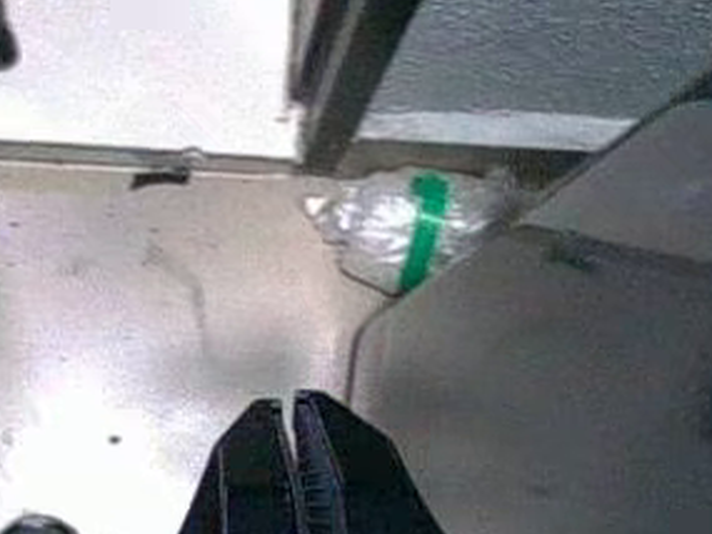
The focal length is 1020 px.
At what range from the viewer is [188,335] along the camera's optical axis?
0.660m

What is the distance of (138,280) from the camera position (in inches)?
26.04

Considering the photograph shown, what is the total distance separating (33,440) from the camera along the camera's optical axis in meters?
0.630

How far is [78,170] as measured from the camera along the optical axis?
2.187ft

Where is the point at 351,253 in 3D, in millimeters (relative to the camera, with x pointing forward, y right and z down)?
(655, -5, -9)

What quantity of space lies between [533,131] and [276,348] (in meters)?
0.210

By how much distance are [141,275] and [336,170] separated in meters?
0.146

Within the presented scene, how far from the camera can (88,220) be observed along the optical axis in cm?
66.3

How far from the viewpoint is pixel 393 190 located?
2.098ft

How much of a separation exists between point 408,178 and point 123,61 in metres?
0.199

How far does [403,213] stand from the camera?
2.083 feet

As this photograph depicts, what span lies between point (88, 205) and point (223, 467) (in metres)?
0.600

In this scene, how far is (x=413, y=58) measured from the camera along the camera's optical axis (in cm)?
53.6

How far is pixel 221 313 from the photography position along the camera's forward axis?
66.7 cm

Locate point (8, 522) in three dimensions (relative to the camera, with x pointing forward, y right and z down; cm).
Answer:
(61.6, -22.1, 16.4)

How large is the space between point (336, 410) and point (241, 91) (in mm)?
570

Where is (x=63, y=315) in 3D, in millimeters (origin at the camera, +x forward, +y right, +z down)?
(648, -193, 32)
